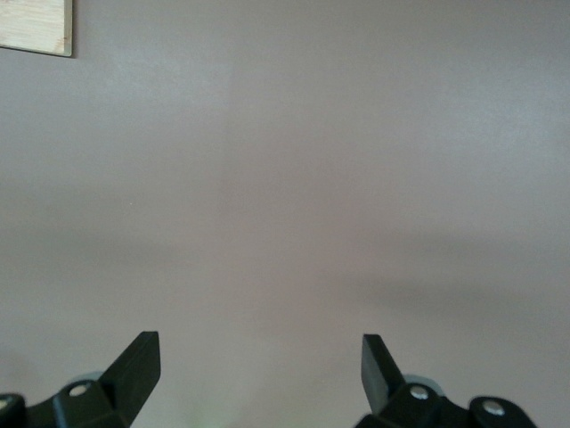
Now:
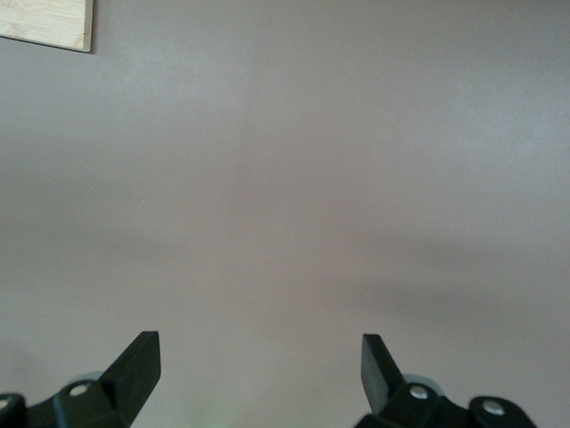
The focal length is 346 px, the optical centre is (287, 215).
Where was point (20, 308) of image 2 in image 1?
[14, 313]
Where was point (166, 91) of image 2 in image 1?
[149, 92]
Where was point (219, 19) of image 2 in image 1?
[198, 18]
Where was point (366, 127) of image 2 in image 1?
[349, 121]
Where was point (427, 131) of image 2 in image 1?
[411, 123]
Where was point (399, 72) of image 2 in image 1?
[380, 65]
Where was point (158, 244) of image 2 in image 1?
[147, 246]
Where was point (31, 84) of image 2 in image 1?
[15, 90]
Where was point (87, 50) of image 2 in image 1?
[69, 54]
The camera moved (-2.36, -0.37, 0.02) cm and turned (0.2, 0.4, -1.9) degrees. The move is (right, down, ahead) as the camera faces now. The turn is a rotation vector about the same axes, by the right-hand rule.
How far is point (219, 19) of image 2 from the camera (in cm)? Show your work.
Same point in image 1: (198, 18)
Lens distortion: small
Without the rotation = (198, 18) rotated by (-0.2, -0.4, 1.9) degrees = (202, 16)
Parallax in x = 202 - 219 = -17 px
Pixels from centre = 202 - 287 = -85 px
Depth = (focal length · move right - pixels from centre · move ahead) / parallax = (346 · (-2.36) - (-85) · 0.02) / (-17) = (-816.56 - (-1.7)) / (-17) = -814.86 / (-17) = 47.9 cm
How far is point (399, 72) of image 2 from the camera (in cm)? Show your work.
Same point in image 1: (380, 65)
Lens distortion: small
Without the rotation = (380, 65) rotated by (-0.2, -0.4, 1.9) degrees = (382, 70)
Parallax in x = 382 - 399 = -17 px
Pixels from centre = 382 - 287 = 95 px
Depth = (focal length · move right - pixels from centre · move ahead) / parallax = (346 · (-2.36) - 95 · 0.02) / (-17) = (-816.56 - 1.9) / (-17) = -818.46 / (-17) = 48.1 cm
